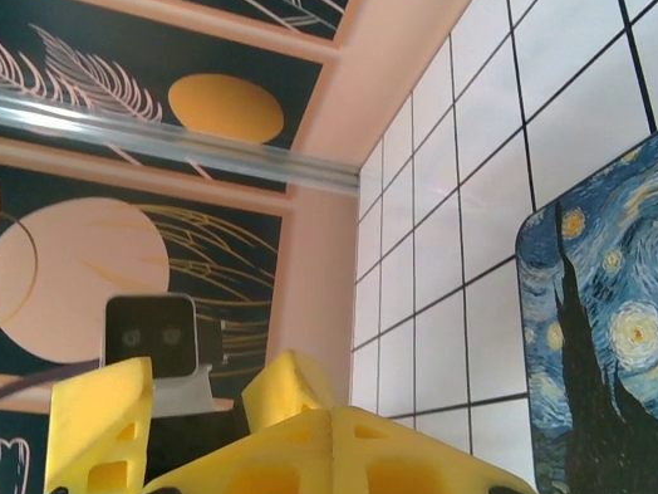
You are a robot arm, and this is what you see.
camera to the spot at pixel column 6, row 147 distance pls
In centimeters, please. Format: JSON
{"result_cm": 75.1}
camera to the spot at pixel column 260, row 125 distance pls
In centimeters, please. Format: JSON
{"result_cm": 79.3}
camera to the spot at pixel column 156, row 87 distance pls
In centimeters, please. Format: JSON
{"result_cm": 72.6}
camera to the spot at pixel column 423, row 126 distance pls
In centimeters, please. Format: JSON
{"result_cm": 58.3}
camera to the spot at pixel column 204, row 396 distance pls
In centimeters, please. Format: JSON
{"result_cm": 22.9}
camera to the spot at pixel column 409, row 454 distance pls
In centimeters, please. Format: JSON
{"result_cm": 7.1}
